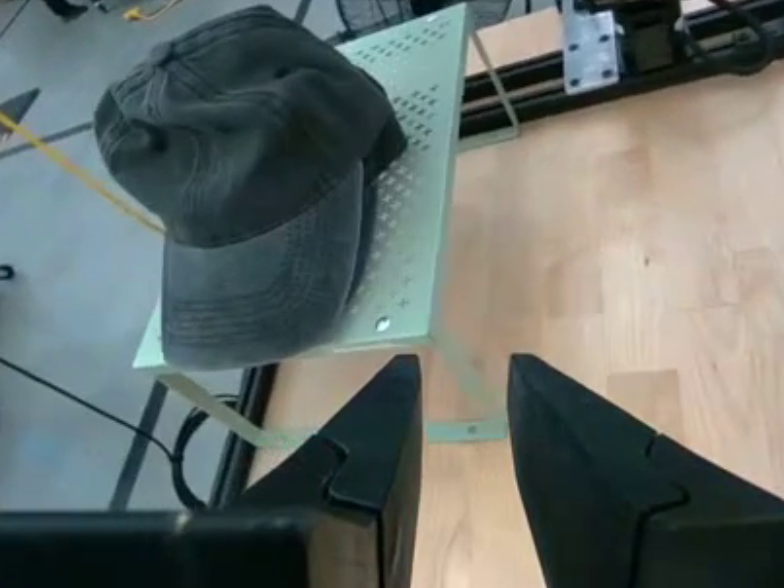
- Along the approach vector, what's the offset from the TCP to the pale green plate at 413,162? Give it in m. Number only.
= 0.34
